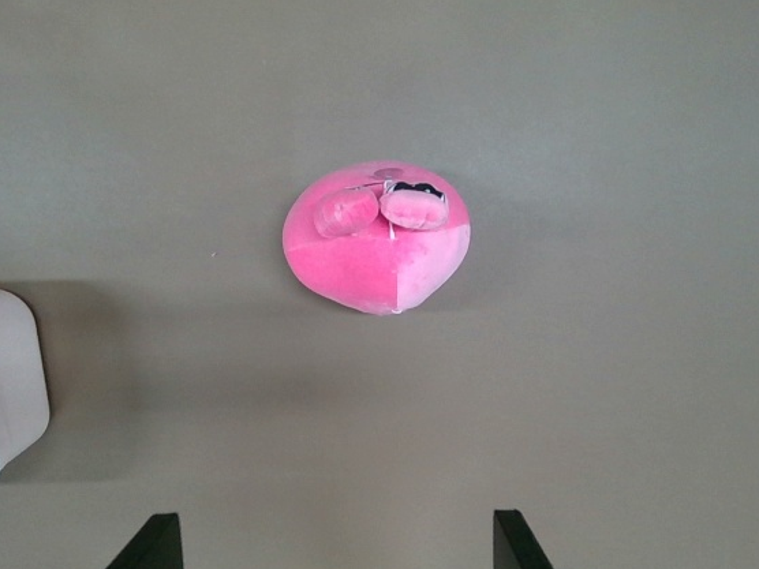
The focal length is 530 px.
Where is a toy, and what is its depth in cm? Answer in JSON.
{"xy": [377, 249], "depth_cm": 45.9}
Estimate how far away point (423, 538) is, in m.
0.680
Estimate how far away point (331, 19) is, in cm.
55.7
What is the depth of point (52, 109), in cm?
58.2
